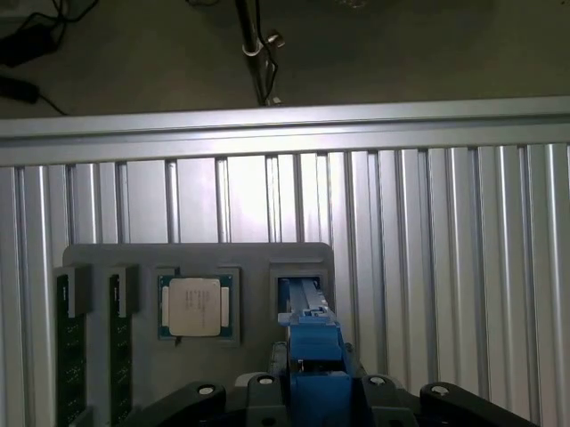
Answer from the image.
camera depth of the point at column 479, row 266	10.8 in
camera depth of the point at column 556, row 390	10.7 in
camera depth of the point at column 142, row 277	10.3 in
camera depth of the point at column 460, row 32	43.5 in
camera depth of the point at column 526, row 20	43.8 in
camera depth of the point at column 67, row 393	9.5 in
